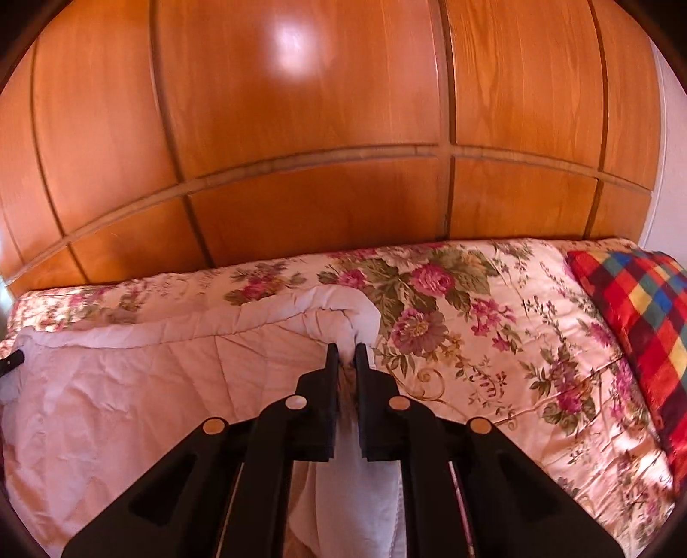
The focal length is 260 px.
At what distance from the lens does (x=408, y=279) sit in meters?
0.307

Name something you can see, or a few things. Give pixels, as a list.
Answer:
- plaid pillow [635,326]

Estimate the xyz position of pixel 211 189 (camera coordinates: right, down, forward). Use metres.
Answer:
(-0.194, -0.143, 0.335)

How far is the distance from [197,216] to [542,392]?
49.3 cm

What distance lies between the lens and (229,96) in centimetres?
25.5

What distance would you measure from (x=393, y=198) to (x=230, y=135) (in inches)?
9.79

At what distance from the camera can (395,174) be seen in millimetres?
343

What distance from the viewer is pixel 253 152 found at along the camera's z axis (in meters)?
0.309

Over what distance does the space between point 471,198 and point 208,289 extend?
1.354 ft

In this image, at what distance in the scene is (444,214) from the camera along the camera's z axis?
0.384 metres

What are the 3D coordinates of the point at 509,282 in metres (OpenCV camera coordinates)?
(0.207, -0.005, 0.285)

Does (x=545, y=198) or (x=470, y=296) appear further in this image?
(x=545, y=198)

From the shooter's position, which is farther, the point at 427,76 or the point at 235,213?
the point at 235,213

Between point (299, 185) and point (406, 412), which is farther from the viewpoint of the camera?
point (299, 185)

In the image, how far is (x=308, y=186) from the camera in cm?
34.7

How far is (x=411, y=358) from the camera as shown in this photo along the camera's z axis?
0.750 ft

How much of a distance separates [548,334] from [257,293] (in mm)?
345

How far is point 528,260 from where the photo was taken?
0.307 meters
